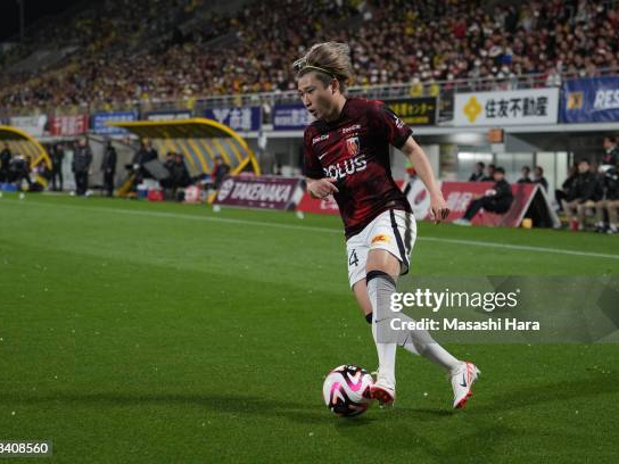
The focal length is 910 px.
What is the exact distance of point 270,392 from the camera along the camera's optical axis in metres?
6.02

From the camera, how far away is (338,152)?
5.61m

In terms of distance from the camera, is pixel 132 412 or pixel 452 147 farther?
pixel 452 147

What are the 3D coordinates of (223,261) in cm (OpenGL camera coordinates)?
(-133, -45, -1412)

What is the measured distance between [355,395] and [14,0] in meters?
81.4

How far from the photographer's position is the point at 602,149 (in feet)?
86.8

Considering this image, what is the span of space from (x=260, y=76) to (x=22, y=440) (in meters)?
37.8

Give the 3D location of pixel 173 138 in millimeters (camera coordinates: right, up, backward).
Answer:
(-5154, 3559, -34557)

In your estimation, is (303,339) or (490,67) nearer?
(303,339)

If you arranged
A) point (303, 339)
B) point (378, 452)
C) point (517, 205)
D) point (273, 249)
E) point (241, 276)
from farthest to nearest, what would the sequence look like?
point (517, 205)
point (273, 249)
point (241, 276)
point (303, 339)
point (378, 452)

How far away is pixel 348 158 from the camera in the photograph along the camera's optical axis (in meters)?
5.59

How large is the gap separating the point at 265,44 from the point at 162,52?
12.2 meters

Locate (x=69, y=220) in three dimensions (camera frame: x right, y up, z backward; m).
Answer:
(-5.83, 0.29, -22.19)

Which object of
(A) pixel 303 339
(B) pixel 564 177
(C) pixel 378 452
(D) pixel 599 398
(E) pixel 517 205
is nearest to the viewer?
(C) pixel 378 452

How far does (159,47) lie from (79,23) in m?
17.2

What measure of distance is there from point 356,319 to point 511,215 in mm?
13568

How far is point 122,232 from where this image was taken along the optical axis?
1900 cm

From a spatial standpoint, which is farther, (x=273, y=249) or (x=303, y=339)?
(x=273, y=249)

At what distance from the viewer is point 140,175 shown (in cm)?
3350

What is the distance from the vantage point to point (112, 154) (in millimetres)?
33443

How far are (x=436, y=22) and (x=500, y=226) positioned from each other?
16.9 m

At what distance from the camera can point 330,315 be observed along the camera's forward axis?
30.5 ft

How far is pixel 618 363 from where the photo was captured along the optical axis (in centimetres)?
708
